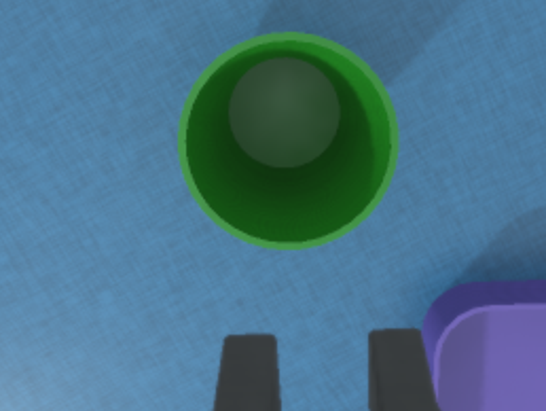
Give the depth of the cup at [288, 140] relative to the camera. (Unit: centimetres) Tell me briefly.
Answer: I'd say 37 centimetres.
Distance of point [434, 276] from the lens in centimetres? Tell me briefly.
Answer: 39 centimetres or so.
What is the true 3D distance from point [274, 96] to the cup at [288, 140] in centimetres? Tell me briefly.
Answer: Close to 2 centimetres.
